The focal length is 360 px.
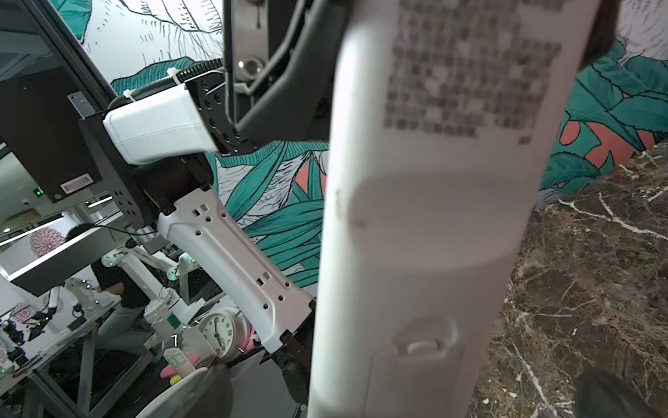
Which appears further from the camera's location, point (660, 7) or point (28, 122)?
point (28, 122)

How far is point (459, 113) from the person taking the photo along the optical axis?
0.207ft

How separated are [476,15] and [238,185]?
30.59 inches

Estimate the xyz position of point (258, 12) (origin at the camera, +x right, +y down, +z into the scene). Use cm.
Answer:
(-2.2, -5.5, 11.1)

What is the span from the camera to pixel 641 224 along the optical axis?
429mm

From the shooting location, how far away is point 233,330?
3.086ft

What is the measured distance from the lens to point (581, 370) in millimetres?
338

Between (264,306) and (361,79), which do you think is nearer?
(361,79)

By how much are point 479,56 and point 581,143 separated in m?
0.730

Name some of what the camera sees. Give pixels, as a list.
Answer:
- battery cover [410,398]

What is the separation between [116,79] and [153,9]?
0.146m

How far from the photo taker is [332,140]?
7.4 cm

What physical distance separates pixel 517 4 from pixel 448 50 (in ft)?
0.046

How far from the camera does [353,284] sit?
3.20 inches

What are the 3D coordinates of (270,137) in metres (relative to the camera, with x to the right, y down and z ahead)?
(-0.019, -0.021, 0.121)

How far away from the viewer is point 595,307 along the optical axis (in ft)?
1.250

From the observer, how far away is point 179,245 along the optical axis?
1.490 feet

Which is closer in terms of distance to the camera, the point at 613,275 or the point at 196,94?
the point at 196,94
